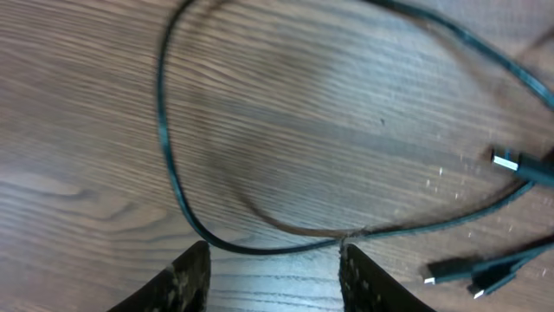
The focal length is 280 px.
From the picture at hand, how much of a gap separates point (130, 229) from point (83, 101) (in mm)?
99

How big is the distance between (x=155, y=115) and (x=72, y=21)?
3.27 inches

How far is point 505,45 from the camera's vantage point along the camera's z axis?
16.2cm

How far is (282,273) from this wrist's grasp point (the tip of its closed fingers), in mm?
124

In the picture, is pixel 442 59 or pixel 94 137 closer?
pixel 442 59

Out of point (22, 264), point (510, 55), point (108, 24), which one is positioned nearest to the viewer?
point (510, 55)

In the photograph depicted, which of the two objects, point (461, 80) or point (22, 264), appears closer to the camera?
point (461, 80)

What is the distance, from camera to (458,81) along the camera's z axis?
168 millimetres

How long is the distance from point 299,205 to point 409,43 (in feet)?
0.41

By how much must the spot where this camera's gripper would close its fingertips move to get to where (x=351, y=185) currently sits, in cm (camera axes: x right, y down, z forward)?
(5.0, -1.5, 9.3)

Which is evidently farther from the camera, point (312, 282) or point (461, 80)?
point (312, 282)

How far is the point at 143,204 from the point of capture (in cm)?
20.9

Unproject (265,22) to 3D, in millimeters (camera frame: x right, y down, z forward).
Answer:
(-8, -83, 174)

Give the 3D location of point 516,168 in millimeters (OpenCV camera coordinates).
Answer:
(149, 7, 173)

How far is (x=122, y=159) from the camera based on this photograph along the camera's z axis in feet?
0.67

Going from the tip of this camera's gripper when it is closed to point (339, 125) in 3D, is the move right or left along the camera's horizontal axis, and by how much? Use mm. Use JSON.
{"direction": "right", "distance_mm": 41}

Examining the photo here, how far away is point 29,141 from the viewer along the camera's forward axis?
210mm

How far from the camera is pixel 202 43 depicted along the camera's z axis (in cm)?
18.1

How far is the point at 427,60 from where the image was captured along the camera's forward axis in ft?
0.55

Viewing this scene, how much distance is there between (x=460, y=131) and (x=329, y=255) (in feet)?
0.39

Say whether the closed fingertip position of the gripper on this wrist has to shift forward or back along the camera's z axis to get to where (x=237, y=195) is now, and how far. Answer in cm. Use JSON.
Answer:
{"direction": "forward", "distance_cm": 10.4}

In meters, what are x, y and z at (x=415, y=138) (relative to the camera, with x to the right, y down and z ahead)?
(0.088, -0.012, 0.178)

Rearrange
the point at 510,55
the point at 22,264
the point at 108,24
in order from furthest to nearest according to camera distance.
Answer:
the point at 22,264, the point at 108,24, the point at 510,55

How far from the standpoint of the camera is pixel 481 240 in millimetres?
186

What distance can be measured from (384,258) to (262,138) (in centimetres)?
12.0

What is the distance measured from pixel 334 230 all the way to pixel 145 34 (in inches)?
7.23

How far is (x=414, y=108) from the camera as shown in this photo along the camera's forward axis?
0.17m
